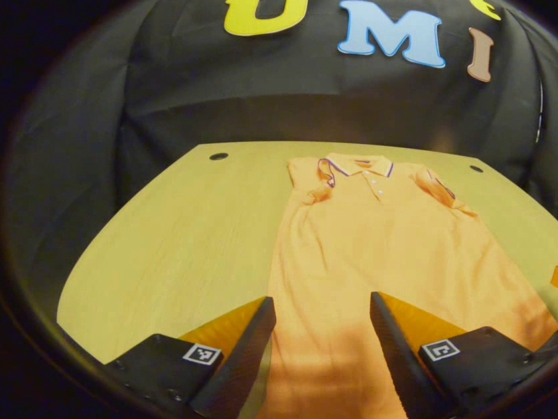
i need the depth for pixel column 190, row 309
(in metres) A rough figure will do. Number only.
0.22
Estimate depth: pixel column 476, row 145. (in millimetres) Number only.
548
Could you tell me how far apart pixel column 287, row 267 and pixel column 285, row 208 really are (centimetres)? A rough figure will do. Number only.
13
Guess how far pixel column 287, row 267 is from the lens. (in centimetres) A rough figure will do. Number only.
26
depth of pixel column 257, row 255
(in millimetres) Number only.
291
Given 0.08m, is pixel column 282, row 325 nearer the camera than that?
No.
